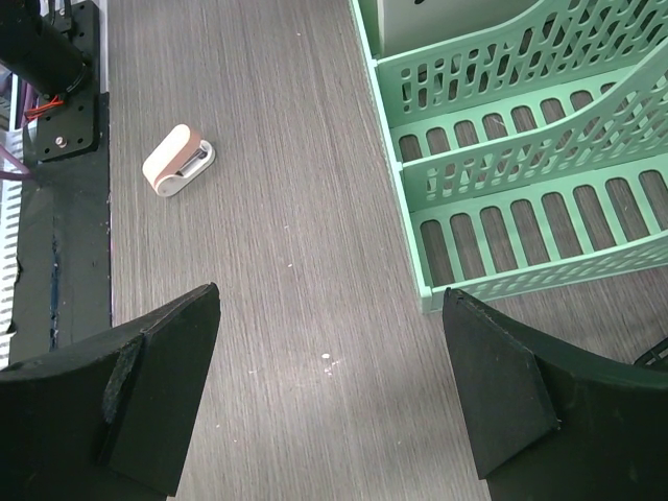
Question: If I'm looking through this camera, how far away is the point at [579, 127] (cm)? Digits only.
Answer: 24.5

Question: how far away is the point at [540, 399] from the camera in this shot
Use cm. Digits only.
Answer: 7.8

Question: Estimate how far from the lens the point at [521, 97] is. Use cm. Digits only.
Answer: 33.8

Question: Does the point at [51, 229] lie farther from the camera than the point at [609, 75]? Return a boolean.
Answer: True

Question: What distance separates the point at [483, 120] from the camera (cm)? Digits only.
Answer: 34.3

